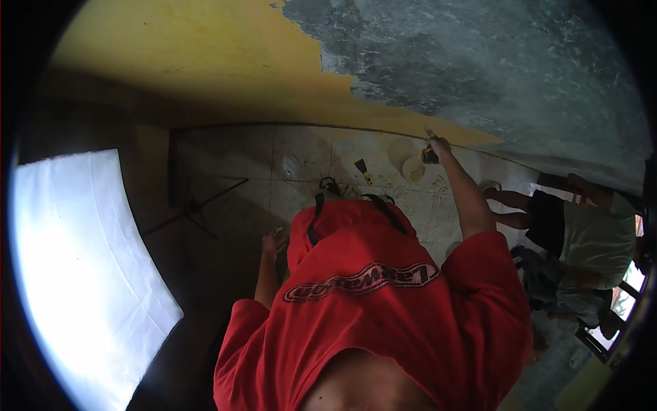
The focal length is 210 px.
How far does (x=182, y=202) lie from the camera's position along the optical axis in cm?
112.1

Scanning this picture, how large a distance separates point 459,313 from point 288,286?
24.7cm

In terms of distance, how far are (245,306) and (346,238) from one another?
0.734ft

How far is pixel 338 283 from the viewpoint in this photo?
275 mm

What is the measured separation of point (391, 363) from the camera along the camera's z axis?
0.142 m

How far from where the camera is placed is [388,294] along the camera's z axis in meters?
0.231

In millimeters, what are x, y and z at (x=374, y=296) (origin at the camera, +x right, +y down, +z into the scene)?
(45, 107, 235)

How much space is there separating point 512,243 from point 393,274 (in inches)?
80.65

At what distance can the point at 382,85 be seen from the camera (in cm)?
50.8

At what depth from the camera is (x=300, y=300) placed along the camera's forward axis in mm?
262

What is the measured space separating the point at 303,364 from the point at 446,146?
0.661 meters

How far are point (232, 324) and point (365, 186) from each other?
3.949ft

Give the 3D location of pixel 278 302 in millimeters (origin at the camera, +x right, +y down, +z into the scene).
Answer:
(-84, 135, 270)

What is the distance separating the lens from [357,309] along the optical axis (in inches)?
8.60

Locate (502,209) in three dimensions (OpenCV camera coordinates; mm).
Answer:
(1427, 20, 1407)

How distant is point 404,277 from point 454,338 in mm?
117

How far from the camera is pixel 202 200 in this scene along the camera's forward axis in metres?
1.196

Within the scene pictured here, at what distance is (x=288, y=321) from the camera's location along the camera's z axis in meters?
0.226
